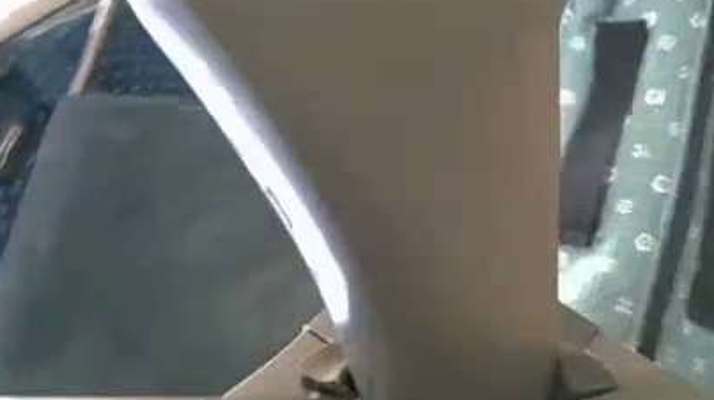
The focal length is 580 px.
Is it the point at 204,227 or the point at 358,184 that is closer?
the point at 358,184

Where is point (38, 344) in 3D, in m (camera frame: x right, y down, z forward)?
(-0.232, 0.105, 0.429)

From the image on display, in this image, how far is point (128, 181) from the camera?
1.557 feet

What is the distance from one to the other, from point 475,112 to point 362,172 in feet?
0.049

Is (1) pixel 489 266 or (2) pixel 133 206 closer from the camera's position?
(1) pixel 489 266

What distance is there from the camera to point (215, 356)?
0.484m

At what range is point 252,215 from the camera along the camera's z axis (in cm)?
51.3

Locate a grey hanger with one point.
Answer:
(395, 126)

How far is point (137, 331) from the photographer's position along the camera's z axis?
1.512ft

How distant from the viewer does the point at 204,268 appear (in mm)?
490

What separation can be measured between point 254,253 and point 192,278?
56 mm

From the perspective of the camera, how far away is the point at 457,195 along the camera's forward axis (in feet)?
0.221

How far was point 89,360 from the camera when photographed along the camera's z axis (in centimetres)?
44.3

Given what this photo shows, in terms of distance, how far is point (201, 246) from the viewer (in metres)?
0.491

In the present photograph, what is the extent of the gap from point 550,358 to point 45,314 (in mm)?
452

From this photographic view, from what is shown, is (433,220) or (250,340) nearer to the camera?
(433,220)

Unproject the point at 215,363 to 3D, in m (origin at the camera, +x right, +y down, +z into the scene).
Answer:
(-0.117, 0.136, 0.484)
